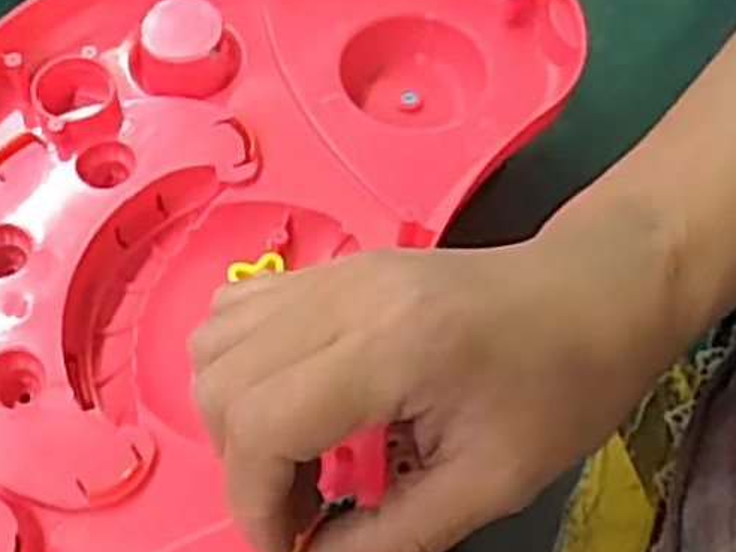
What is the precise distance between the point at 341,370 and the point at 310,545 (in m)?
0.051

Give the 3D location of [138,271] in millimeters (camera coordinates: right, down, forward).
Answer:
(-88, -2, 381)

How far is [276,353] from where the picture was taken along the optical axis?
0.251 metres

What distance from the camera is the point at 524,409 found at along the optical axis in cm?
25.4

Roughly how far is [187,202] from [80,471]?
4.66 inches

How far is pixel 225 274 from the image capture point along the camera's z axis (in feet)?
1.212

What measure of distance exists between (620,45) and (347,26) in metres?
0.121

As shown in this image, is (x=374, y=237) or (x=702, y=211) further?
(x=374, y=237)

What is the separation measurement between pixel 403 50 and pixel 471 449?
0.712 ft

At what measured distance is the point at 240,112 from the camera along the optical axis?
392mm

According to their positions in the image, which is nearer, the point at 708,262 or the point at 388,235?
the point at 708,262

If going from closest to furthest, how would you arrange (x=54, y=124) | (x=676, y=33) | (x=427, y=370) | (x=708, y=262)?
(x=427, y=370), (x=708, y=262), (x=54, y=124), (x=676, y=33)

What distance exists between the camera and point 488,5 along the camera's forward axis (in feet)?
1.371

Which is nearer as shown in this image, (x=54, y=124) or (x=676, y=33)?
(x=54, y=124)

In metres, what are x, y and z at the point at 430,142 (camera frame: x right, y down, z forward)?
(0.022, -0.049, 0.390)

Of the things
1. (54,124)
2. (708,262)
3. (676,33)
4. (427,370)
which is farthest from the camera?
(676,33)

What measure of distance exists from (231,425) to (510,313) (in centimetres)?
7.2

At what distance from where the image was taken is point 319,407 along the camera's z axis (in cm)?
23.6

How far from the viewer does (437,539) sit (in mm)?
257

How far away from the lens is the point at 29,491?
307mm

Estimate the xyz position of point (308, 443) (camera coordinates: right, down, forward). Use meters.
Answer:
(-0.014, 0.039, 0.236)

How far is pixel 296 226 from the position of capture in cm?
37.5

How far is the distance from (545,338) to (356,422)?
51mm
